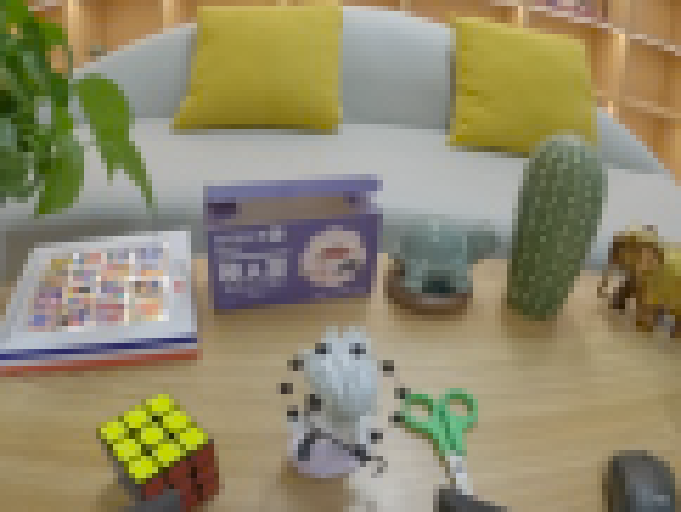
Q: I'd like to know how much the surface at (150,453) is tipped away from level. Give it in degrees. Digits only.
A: 3
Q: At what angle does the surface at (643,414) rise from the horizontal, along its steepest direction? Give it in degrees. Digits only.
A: 0
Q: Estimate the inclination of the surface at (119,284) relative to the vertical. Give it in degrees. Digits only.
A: 88
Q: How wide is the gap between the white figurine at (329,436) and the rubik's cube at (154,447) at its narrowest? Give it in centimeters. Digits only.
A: 5.2
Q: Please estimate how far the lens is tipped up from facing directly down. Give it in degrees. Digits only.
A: 60
